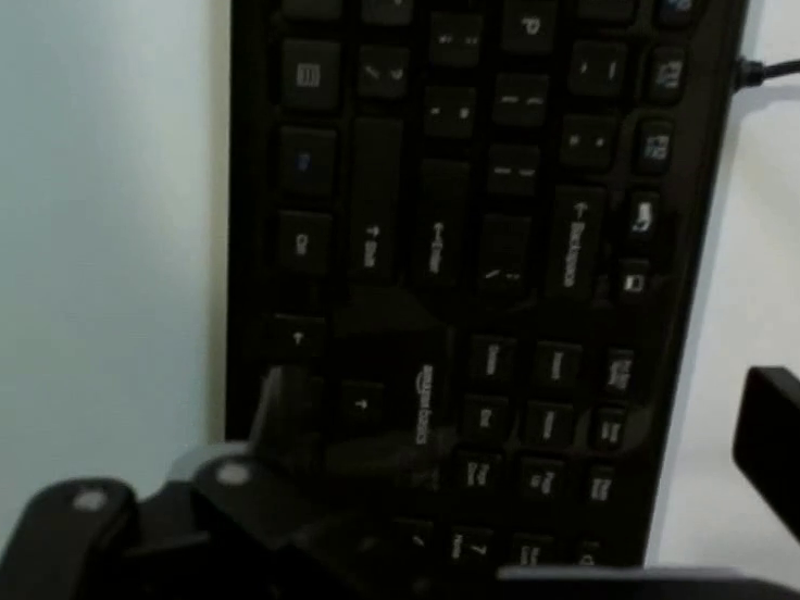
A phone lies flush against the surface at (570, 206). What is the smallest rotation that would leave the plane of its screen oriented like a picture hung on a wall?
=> 88°
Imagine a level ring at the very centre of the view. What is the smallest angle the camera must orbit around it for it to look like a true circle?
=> 17°
